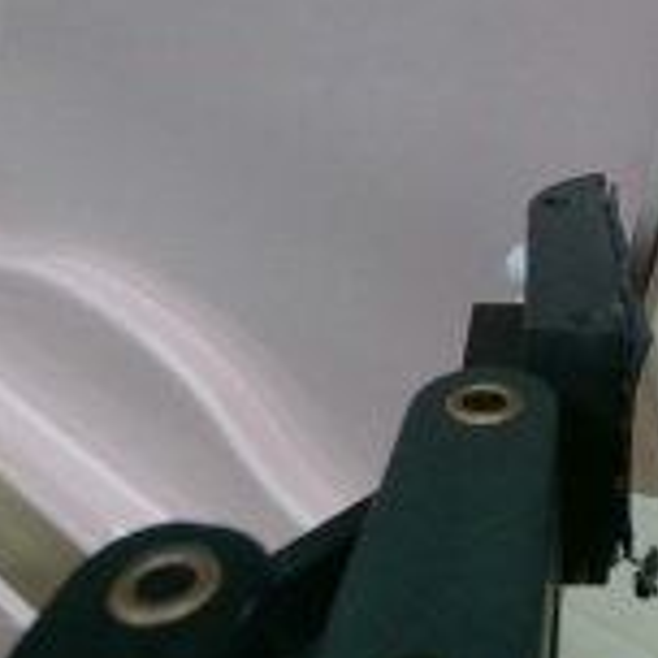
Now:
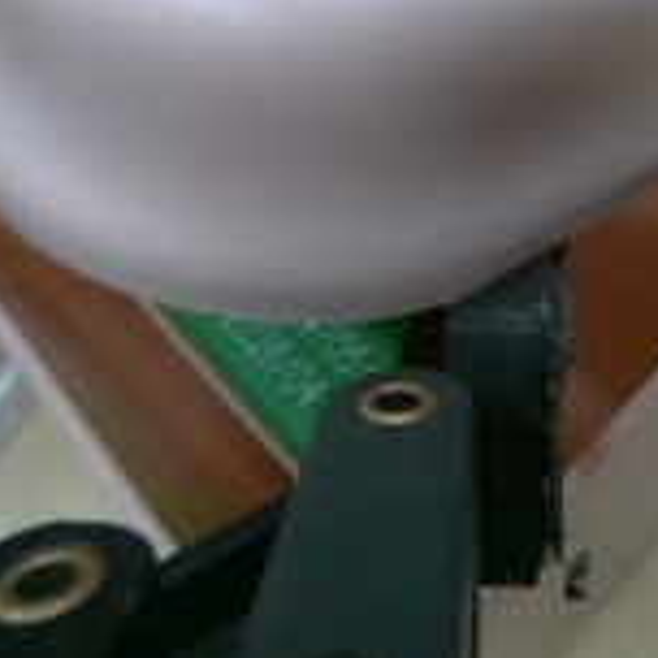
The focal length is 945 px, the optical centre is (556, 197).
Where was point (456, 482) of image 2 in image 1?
on the gripper
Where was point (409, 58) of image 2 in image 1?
out of view
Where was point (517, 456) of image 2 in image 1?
on the gripper
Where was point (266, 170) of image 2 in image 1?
out of view
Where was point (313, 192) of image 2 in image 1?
out of view
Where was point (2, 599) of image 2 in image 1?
on the gripper
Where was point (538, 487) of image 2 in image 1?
on the gripper
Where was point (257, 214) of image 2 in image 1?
out of view
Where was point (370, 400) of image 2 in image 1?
on the gripper
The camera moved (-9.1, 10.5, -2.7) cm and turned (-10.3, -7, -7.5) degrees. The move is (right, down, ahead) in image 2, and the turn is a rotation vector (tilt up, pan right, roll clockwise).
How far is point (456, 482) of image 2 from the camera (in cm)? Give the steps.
Match in image 1: it moves with the camera, so can't triangulate
Depth: about 6.2 cm
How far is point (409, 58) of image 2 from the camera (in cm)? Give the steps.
Match in image 1: out of view, so can't triangulate
Depth: about 6.9 cm
